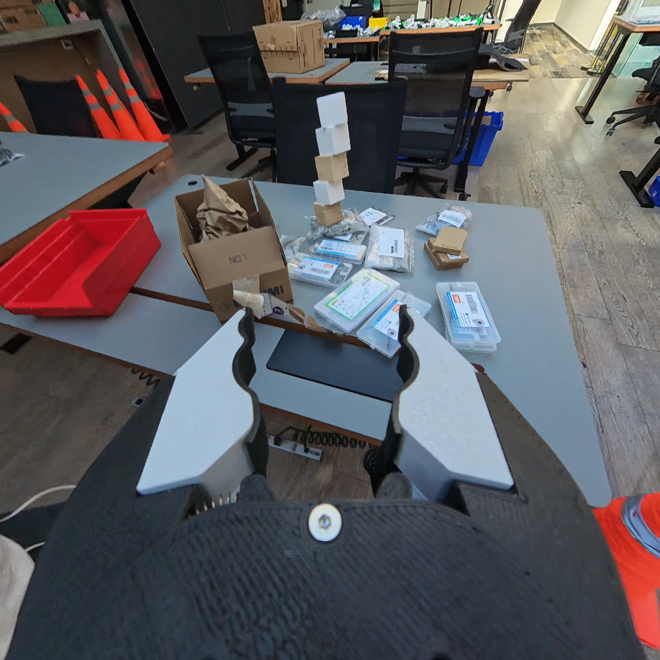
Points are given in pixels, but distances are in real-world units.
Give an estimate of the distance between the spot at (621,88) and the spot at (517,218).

approx. 5.525 m

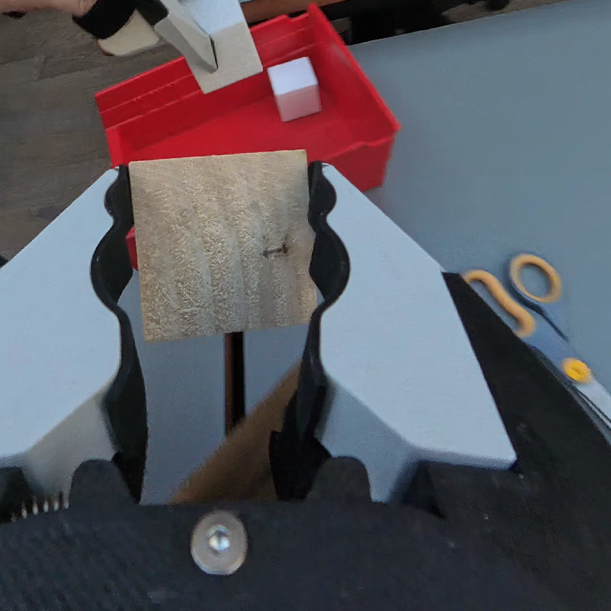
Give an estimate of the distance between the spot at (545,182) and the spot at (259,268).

approx. 0.460 m

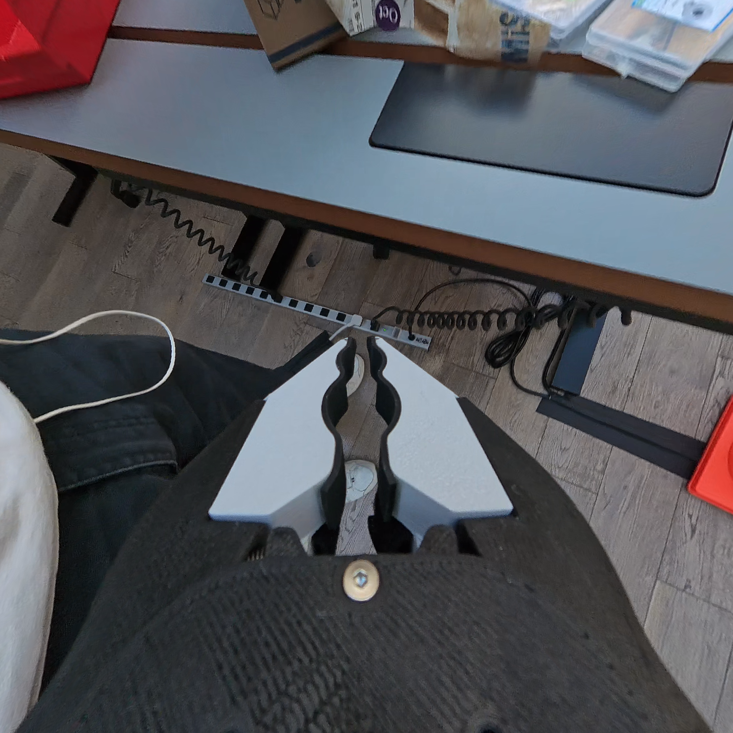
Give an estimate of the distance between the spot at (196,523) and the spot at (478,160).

approx. 0.299 m

